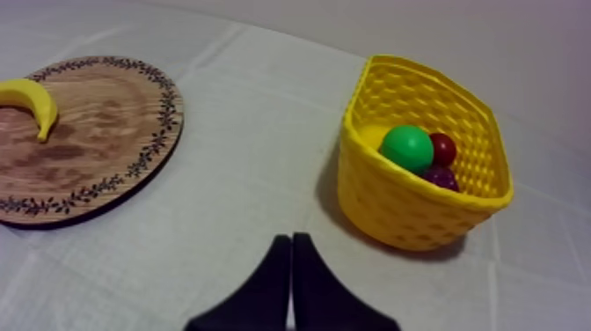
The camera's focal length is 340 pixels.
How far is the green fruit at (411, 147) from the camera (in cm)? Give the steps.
Actual size ≈ 6.1 cm
Edge pixels: (386, 135), (433, 158)
Size in pixels = √((433 − 386)² + (158 − 135)²) = 52 px
Depth = focal length × actual size / size in pixels = 340 × 6.1 / 52 = 39.9 cm
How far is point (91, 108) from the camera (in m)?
0.368
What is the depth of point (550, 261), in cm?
36.1
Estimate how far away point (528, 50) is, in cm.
52.2
